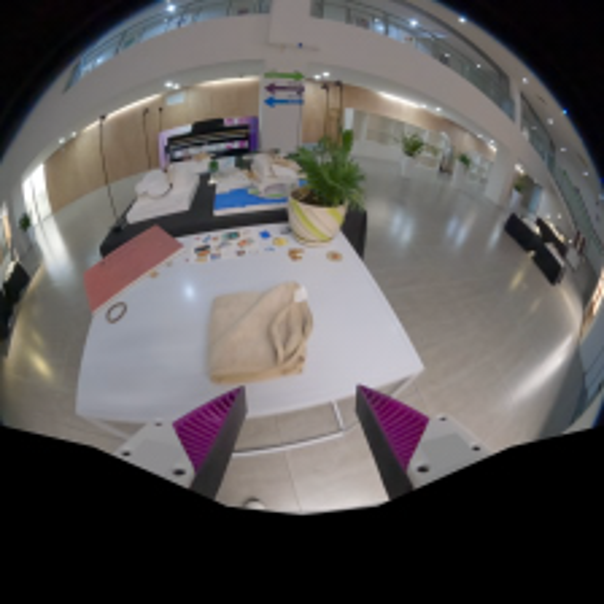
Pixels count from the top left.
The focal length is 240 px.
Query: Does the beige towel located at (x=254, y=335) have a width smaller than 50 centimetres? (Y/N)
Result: Y
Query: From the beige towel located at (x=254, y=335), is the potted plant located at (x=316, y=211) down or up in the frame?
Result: up
